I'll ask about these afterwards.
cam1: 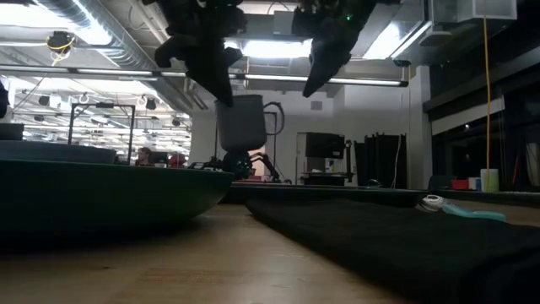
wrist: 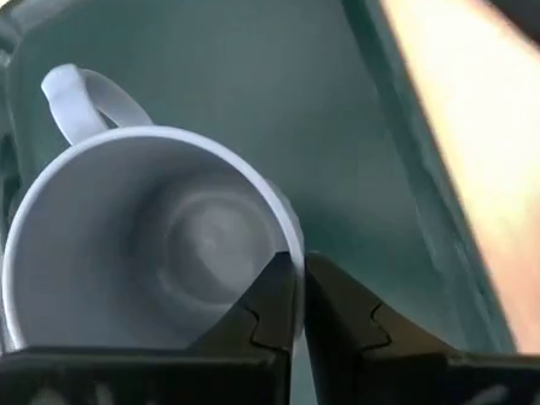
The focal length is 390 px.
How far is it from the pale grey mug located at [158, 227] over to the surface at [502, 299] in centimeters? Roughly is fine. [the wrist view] 20
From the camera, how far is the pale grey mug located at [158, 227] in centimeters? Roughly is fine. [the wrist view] 15
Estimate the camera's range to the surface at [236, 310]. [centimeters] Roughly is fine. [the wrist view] 7
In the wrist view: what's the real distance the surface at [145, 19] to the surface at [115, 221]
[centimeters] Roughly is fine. 25
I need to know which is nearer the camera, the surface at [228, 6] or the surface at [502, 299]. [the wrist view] surface at [502, 299]
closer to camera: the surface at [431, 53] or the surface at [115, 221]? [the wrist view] surface at [115, 221]
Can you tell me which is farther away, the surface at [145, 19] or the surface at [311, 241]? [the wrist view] surface at [145, 19]
